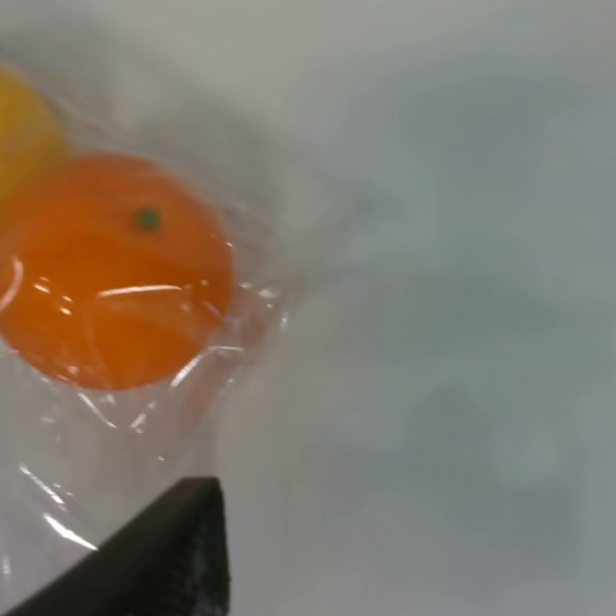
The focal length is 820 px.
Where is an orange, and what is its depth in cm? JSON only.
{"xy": [114, 266], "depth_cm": 24.6}
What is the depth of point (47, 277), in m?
0.244
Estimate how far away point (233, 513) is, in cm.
28.6
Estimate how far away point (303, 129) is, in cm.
32.4
